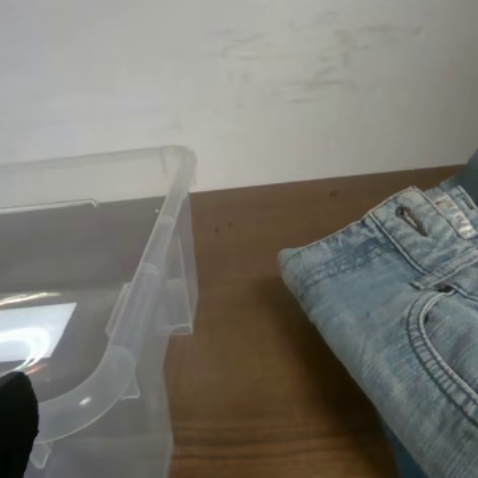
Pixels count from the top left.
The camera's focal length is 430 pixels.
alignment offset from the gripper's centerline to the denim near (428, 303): right 101 millimetres; down 59 millimetres
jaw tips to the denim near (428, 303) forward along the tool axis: 127 millimetres
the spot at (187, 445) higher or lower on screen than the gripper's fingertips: lower
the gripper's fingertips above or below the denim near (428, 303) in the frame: below
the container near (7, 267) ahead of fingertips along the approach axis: 299 millimetres
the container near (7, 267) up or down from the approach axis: down
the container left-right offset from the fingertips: left 232 millimetres
